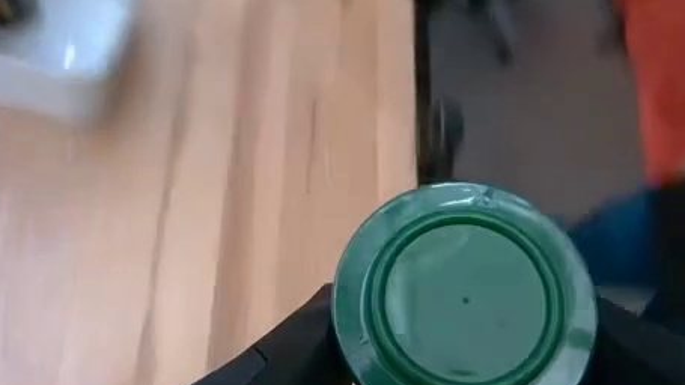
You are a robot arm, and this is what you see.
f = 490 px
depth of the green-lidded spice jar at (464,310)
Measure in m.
Approximately 0.077 m.
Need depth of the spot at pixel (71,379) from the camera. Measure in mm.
Approximately 343 mm.
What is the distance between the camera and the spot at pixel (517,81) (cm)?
Approximately 182.7 cm.
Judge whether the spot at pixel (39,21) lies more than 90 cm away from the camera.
No.
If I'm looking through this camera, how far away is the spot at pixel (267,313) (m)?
Approximately 0.402 m.
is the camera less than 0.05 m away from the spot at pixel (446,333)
No.
